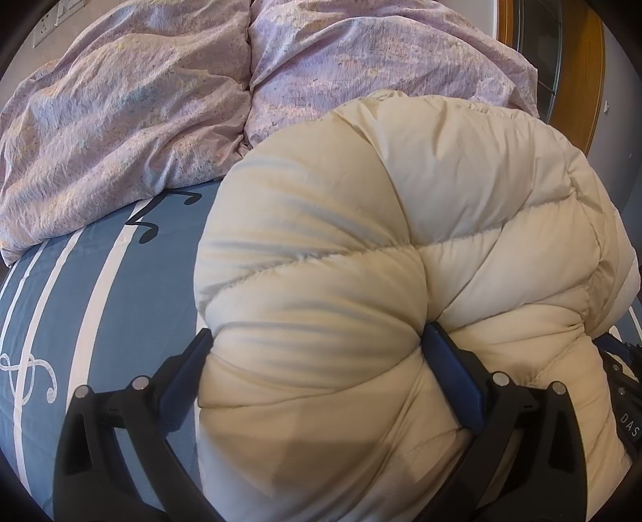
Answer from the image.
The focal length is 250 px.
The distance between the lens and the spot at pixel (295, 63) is 0.232m.
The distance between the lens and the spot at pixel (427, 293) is 0.097m.
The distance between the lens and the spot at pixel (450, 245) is 0.094m.
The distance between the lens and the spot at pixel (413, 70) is 0.215m.
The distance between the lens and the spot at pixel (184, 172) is 0.257m.
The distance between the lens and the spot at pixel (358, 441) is 0.069m.
